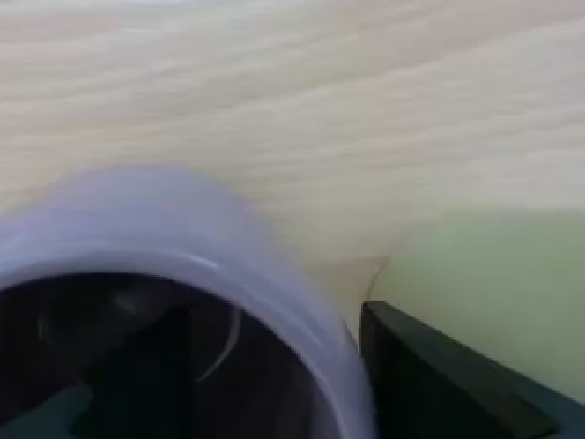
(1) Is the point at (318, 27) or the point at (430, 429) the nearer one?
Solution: the point at (430, 429)
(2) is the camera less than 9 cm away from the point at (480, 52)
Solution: no
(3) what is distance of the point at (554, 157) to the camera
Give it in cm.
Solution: 20.3 cm
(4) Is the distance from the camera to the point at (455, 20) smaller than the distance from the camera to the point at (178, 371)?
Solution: no
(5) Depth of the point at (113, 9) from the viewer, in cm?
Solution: 16.6 cm
